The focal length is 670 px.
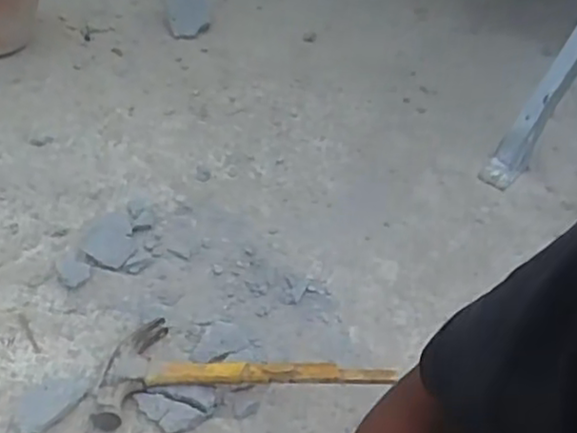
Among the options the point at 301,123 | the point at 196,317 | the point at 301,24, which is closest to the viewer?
the point at 196,317

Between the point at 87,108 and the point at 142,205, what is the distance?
25.7 cm

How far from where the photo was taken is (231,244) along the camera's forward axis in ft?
2.90

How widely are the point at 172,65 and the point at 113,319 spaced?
558mm

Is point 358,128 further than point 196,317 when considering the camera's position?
Yes

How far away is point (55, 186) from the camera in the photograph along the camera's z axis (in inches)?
36.92

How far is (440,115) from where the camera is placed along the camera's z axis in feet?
3.86

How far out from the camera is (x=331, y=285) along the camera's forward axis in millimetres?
860

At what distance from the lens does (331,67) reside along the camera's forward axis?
123.9 centimetres

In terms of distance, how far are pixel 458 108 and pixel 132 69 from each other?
588mm

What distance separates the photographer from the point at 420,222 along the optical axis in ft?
3.19

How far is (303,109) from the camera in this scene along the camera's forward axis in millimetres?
1132

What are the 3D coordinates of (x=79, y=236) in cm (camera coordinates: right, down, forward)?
(-27.1, 2.6, 87.4)

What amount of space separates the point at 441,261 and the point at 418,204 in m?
0.12

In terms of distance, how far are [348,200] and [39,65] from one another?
0.59 m

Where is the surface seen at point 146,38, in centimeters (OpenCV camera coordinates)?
(-26.6, -33.4, 124.8)

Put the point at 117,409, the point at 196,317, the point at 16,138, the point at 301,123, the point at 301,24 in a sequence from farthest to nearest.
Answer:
the point at 301,24
the point at 301,123
the point at 16,138
the point at 196,317
the point at 117,409

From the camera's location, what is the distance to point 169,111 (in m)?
1.07

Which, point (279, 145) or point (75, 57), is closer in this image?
point (279, 145)

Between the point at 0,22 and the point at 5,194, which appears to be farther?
the point at 0,22

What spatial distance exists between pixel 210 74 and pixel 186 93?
0.09m

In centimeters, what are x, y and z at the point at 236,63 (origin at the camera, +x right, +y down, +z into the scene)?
(-9.5, -28.1, 121.9)

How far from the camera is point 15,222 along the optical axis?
0.89 metres
